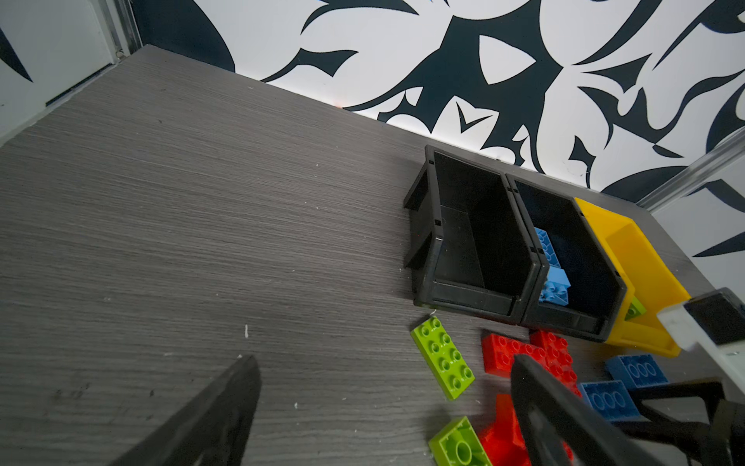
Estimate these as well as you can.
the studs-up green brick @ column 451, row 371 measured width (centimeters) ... 3
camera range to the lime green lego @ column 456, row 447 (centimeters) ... 20
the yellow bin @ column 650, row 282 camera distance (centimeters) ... 37
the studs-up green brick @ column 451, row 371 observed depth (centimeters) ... 24
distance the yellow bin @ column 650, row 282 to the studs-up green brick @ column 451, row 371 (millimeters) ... 341
